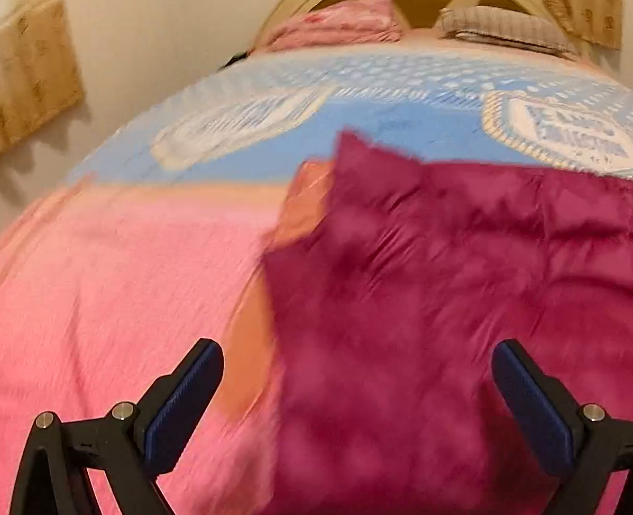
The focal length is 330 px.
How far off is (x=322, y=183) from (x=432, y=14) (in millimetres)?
1577

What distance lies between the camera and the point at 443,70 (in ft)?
2.044

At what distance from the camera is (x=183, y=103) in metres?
0.711

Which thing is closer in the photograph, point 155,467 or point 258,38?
point 155,467

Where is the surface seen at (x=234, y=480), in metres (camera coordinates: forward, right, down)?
(0.128, -0.043, 0.108)

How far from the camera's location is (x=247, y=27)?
159.2 cm

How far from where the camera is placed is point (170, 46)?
5.114 feet

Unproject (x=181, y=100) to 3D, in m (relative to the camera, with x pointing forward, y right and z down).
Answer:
(0.743, -0.372, -0.407)

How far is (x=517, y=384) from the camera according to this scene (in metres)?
0.078

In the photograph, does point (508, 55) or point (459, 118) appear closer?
point (459, 118)

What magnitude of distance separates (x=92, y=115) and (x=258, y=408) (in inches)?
68.33

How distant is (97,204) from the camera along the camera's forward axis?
377 mm

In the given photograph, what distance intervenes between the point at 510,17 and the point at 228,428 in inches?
63.09

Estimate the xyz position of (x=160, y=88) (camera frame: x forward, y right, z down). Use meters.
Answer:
(1.619, -0.978, -0.999)

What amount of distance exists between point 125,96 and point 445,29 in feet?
5.376

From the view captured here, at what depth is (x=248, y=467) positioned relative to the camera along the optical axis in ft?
0.437

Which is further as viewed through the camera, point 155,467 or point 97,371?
point 97,371

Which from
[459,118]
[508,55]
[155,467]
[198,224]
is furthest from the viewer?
[508,55]

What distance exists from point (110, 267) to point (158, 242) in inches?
2.23

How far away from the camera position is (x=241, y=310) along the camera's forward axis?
214 millimetres

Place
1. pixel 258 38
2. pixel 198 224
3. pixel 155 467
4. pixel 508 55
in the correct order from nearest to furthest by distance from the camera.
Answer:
pixel 155 467 < pixel 198 224 < pixel 508 55 < pixel 258 38

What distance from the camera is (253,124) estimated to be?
0.470m

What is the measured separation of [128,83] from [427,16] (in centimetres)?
162.8
